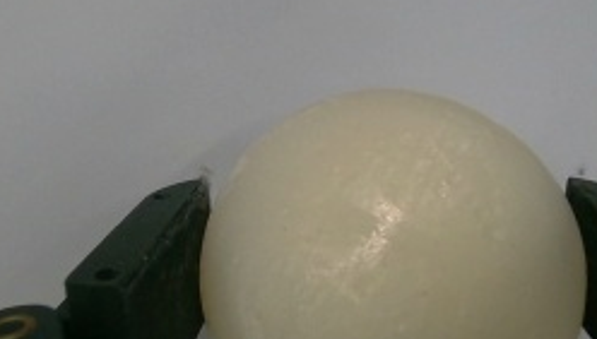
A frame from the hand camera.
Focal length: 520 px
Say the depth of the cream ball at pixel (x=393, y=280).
Roughly 7.1 cm from the viewpoint.
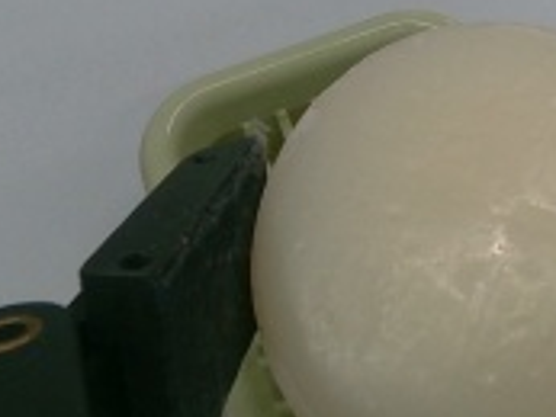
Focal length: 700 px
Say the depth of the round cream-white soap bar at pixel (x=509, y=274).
Roughly 7.1 cm from the viewpoint.
